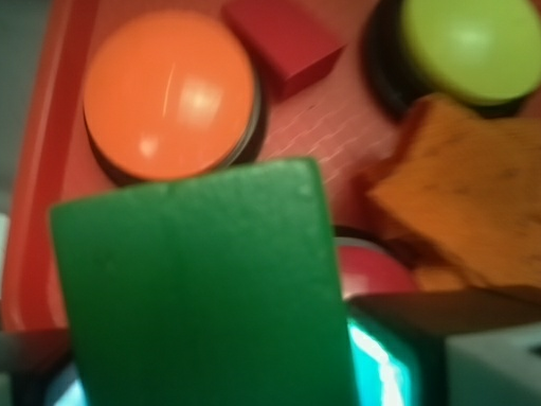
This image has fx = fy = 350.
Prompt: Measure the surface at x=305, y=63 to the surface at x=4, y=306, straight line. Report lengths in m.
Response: 0.172 meters

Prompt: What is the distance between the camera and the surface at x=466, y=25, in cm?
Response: 15.1 centimeters

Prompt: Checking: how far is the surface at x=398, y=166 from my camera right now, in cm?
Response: 12.5 centimeters

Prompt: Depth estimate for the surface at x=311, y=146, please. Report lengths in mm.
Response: 175 millimeters

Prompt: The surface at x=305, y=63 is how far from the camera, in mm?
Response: 153 millimeters

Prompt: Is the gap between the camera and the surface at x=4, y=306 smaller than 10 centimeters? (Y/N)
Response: N

